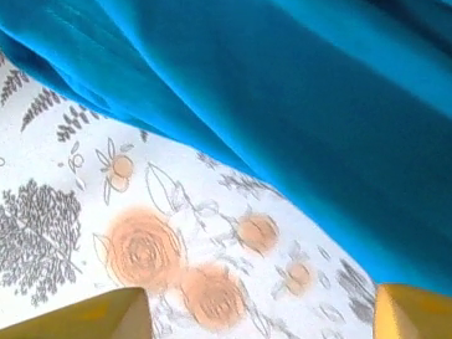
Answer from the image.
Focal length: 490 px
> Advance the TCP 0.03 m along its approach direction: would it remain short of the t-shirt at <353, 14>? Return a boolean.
true
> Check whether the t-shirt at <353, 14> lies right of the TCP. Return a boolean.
true
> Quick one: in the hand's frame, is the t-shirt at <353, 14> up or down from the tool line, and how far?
up by 0.040 m
